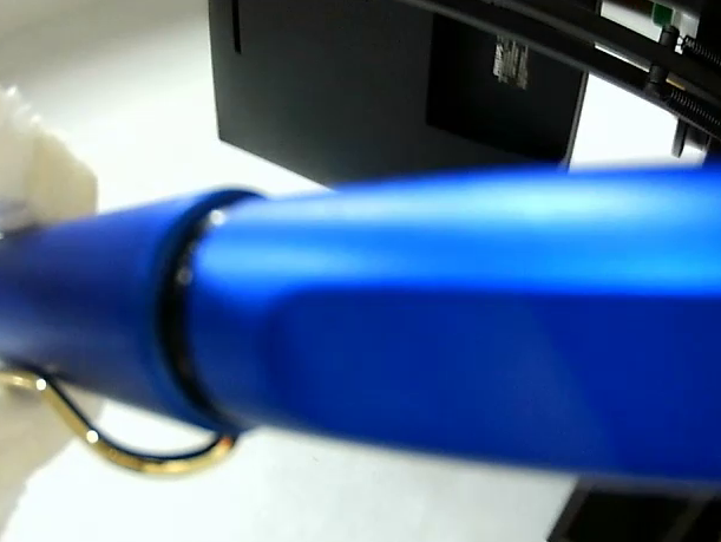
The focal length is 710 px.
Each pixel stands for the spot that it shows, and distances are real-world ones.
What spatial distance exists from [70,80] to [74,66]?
0.03m

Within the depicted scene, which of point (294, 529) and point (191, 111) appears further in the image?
point (191, 111)

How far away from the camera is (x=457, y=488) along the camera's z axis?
1.132ft

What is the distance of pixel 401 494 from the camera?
1.120ft

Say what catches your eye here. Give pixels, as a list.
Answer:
- blue pen (433, 313)
- dark box (399, 87)
- thin wire clip (124, 452)

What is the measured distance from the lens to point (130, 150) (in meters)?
0.56

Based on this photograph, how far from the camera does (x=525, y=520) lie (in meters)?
0.34

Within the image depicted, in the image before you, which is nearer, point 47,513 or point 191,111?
point 47,513

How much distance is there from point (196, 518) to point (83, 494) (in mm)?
64

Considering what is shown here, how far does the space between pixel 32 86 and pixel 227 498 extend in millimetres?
499

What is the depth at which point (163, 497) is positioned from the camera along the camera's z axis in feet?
1.07

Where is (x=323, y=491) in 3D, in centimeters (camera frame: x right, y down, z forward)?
(-1.9, 11.1, 33.9)

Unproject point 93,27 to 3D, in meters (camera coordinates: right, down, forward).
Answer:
(-0.308, -0.280, 0.696)

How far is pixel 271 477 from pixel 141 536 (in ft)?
0.25

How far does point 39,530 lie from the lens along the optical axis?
305 mm

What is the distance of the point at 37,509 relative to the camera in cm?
31.2

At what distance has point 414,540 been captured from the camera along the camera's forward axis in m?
0.33
